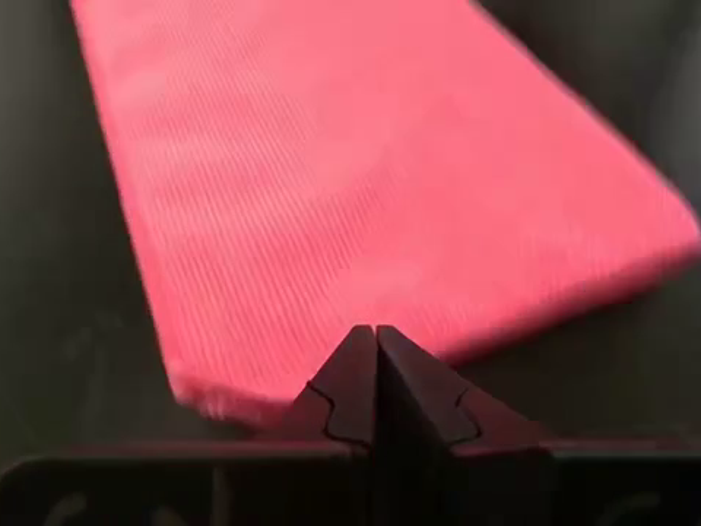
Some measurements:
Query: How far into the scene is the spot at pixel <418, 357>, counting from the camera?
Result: Around 8.7 cm.
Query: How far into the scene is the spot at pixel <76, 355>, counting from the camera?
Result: Around 13.1 cm.
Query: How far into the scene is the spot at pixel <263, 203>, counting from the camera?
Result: Around 13.8 cm.
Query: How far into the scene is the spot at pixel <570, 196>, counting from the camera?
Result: Around 13.5 cm.
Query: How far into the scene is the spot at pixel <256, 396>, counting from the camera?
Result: Around 11.1 cm.
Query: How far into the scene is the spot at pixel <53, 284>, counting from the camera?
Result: Around 14.4 cm.
